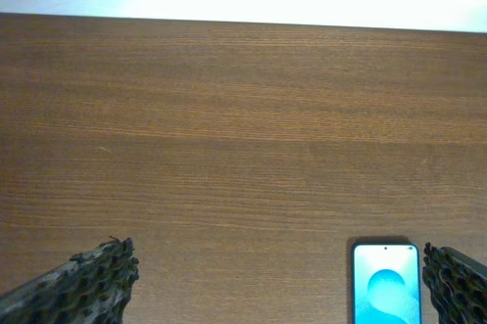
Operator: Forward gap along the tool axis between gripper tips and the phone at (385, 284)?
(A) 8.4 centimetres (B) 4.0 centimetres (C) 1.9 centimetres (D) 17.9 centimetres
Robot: D
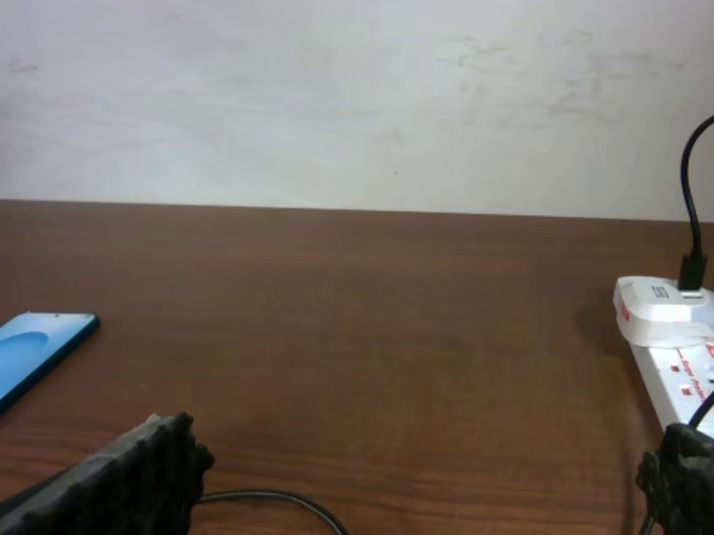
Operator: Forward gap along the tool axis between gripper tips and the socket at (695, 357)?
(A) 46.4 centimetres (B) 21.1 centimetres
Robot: B
